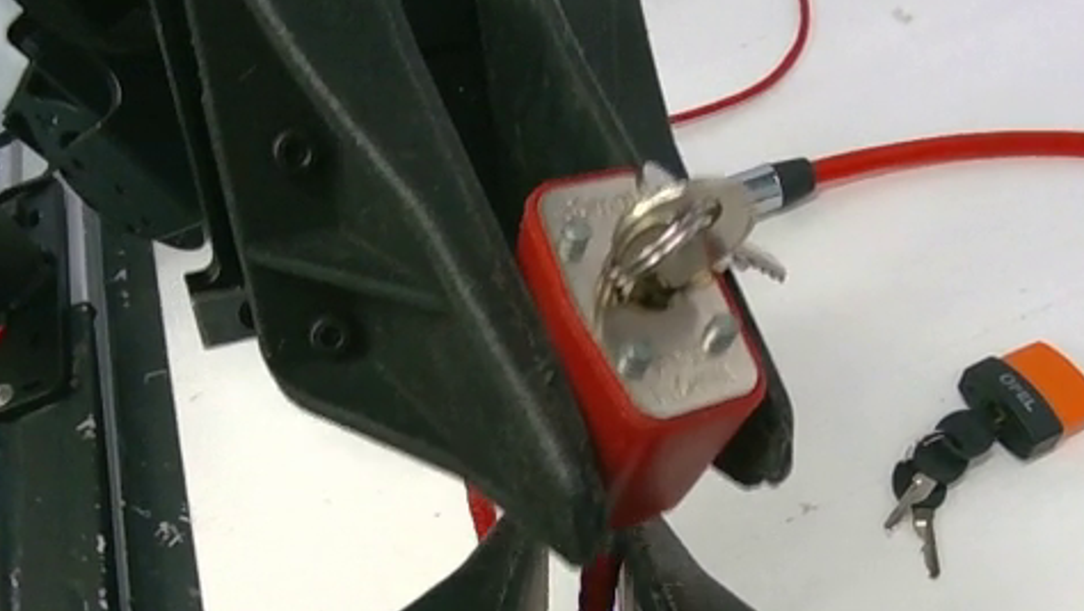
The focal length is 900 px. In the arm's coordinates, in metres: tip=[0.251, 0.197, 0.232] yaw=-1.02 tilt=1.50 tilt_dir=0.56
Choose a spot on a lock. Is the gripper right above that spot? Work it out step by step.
Lock: at (650, 364)
Where the gripper would land: (582, 520)
Gap right in the image ≈ 0.016 m
Gap up in the image ≈ -0.014 m (as if seen from straight overhead; perspective puts the point's pixel above the landing spot)
Image right, in the arm's axes = (cos(yaw), sin(yaw)) = (cos(-1.02), sin(-1.02)) = (0.523, -0.852)
Image up, in the arm's axes = (-sin(yaw), cos(yaw)) = (0.852, 0.523)
Move = gap right × image right + gap up × image up = 0.016 × (0.523, -0.852) + (-0.014) × (0.852, 0.523) = (-0.004, -0.021) m
New position = tip + move = (0.251, 0.197) + (-0.004, -0.021) = (0.247, 0.176) m
Length of the move = √((-0.004)² + (-0.021)²) = 0.021 m
Lined up (within 0.02 m)? 0.021 ≥ 0.02, so no
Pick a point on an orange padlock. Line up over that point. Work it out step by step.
Orange padlock: at (1032, 403)
Where the gripper would land: (582, 520)
Gap right in the image ≈ 0.161 m
Gap up in the image ≈ 0.147 m
Image right, in the arm's axes = (cos(yaw), sin(yaw)) = (cos(-1.02), sin(-1.02)) = (0.523, -0.852)
Image up, in the arm's axes = (-sin(yaw), cos(yaw)) = (0.852, 0.523)
Move = gap right × image right + gap up × image up = 0.161 × (0.523, -0.852) + 0.147 × (0.852, 0.523) = (0.209, -0.060) m
New position = tip + move = (0.251, 0.197) + (0.209, -0.060) = (0.460, 0.137) m
Length of the move = √(0.209² + (-0.060)²) = 0.217 m
Lined up before the move (within 0.02 m)? 0.217 ≥ 0.02, so no
